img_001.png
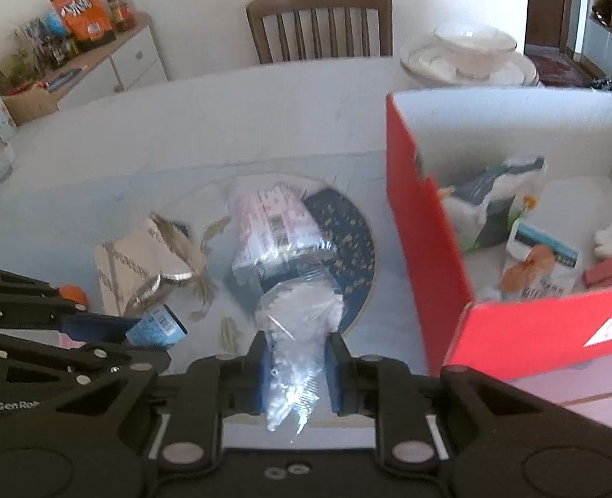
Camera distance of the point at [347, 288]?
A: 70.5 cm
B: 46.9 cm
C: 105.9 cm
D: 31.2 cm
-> D
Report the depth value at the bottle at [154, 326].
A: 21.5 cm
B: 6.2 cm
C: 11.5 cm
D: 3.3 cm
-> A
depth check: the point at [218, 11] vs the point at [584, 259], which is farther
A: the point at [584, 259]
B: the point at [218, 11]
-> B
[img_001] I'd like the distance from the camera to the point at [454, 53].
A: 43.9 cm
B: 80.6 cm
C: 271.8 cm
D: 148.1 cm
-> A
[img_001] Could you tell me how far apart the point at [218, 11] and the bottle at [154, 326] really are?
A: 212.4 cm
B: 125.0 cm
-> B
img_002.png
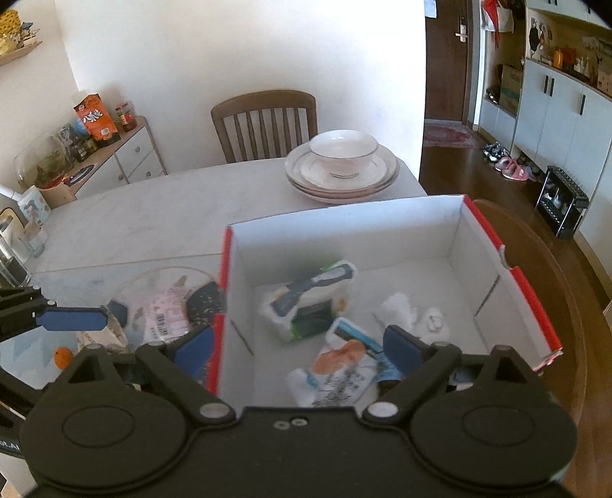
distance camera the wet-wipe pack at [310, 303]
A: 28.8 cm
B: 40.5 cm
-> A
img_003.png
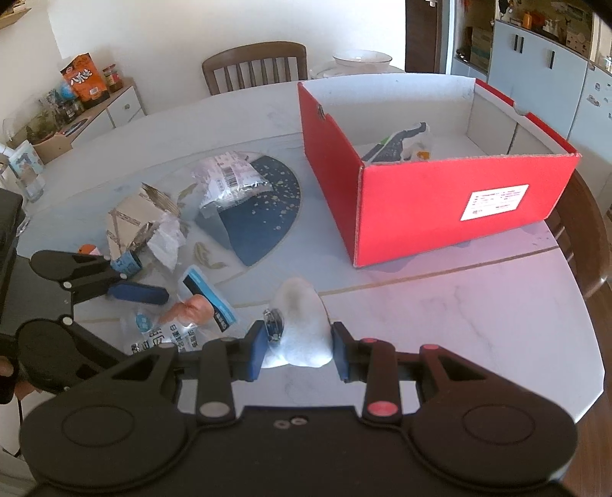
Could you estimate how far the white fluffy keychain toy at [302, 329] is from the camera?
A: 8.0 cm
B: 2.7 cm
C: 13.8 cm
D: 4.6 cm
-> C
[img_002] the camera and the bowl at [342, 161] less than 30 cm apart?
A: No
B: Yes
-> A
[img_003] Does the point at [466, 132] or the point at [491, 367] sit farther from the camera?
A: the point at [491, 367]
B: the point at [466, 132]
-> B
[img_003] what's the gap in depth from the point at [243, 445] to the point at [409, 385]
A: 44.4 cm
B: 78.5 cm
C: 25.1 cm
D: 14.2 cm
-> D
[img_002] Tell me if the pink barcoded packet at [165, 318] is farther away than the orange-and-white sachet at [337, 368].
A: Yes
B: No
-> A
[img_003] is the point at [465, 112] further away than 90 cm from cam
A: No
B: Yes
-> A
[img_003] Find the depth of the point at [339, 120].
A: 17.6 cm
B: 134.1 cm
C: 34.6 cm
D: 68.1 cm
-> C
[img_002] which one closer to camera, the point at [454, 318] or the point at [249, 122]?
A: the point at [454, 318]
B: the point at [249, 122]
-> A
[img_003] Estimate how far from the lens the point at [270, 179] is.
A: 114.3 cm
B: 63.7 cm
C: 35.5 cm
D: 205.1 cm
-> C
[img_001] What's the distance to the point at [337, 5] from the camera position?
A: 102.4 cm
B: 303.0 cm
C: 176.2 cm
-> A
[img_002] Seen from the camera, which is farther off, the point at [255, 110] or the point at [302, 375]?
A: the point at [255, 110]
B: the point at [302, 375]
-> A
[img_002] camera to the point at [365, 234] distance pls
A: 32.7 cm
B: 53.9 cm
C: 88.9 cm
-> A
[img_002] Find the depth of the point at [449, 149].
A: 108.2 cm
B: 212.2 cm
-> B
